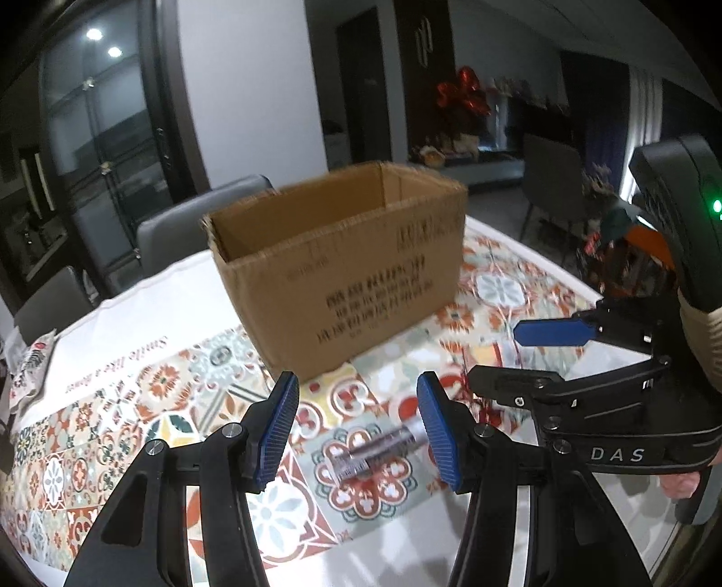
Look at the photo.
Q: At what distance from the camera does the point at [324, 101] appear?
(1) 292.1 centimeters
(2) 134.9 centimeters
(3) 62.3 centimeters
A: 1
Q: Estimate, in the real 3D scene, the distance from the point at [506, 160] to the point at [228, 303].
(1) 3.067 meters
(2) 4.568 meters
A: 1
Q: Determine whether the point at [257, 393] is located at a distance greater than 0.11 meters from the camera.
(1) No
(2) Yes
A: 2
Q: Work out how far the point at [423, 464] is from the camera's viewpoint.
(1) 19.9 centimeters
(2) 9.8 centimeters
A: 1
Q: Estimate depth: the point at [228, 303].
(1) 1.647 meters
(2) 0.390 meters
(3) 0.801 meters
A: 2
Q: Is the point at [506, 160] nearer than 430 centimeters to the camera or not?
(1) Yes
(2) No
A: 1
